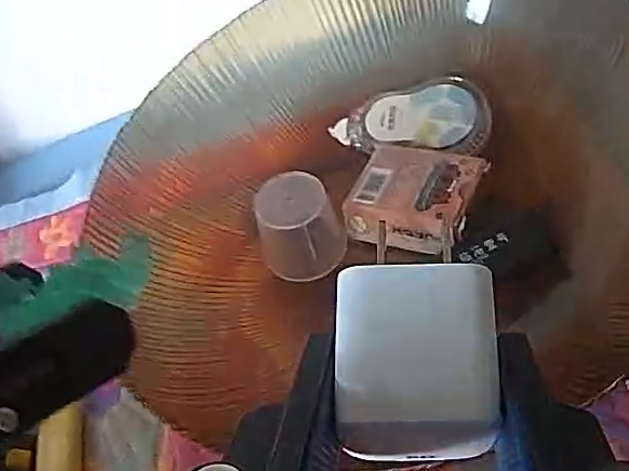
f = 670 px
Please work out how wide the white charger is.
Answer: Around 2.5cm, I'd say.
